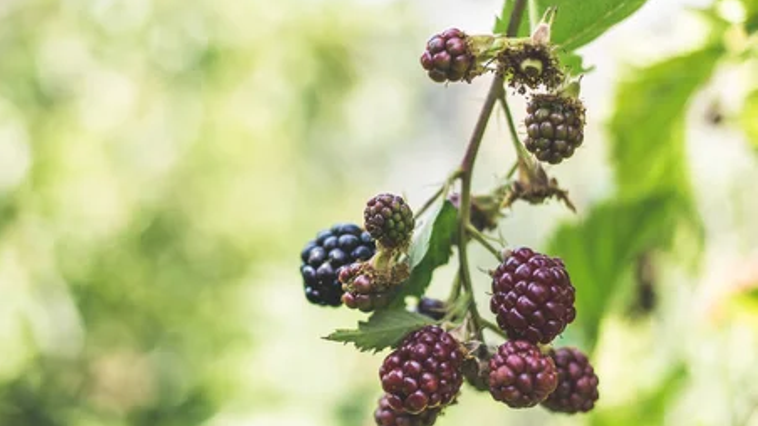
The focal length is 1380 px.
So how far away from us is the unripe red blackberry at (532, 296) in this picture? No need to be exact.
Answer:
Roughly 27 centimetres
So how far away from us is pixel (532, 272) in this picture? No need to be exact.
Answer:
Roughly 27 centimetres
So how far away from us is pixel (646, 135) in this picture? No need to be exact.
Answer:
Roughly 37 centimetres
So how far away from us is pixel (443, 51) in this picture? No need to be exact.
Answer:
Roughly 25 centimetres
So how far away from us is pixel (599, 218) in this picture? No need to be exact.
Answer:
Roughly 37 centimetres
